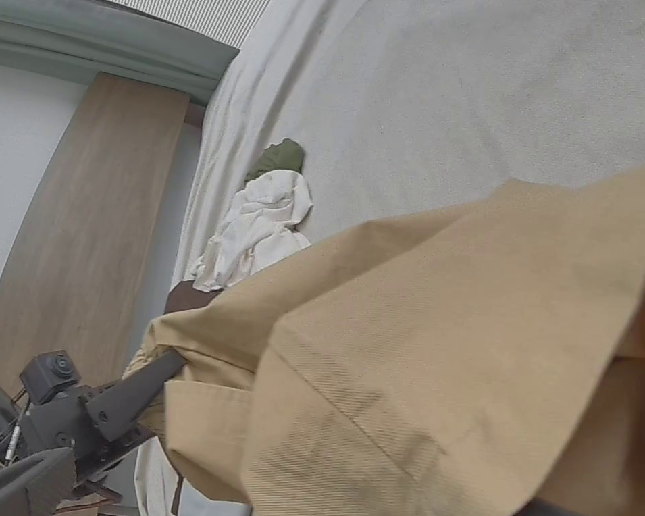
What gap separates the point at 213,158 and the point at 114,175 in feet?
1.175

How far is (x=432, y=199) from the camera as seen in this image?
0.262 m

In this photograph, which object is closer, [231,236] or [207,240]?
[231,236]

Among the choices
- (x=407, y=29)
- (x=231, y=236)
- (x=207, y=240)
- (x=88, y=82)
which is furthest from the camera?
(x=88, y=82)

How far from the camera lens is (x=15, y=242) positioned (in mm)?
728

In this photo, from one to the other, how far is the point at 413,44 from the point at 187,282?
0.513 m

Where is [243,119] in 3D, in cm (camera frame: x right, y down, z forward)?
(-16.6, -31.1, 74.6)

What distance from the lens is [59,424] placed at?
146 mm

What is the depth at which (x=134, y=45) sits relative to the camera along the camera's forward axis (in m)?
1.000

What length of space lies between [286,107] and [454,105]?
1.168ft

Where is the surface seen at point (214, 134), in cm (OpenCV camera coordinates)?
(-31.5, -38.2, 100.1)

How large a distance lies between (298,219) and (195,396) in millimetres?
281

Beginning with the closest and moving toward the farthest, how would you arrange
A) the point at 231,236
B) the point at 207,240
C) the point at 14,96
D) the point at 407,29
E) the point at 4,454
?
the point at 4,454
the point at 407,29
the point at 231,236
the point at 207,240
the point at 14,96

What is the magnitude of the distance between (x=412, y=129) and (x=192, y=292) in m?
0.438

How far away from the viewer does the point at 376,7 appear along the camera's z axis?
38.6cm

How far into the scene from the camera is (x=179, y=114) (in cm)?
120.6

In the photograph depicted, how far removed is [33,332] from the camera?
0.678m

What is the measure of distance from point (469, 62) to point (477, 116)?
0.172ft

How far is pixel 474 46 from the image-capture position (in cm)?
25.3

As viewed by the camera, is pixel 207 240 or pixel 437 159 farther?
pixel 207 240

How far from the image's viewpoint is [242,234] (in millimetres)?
431

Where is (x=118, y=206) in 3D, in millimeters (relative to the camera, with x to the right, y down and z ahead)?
(-611, -167, 941)

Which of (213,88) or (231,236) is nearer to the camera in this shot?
(231,236)
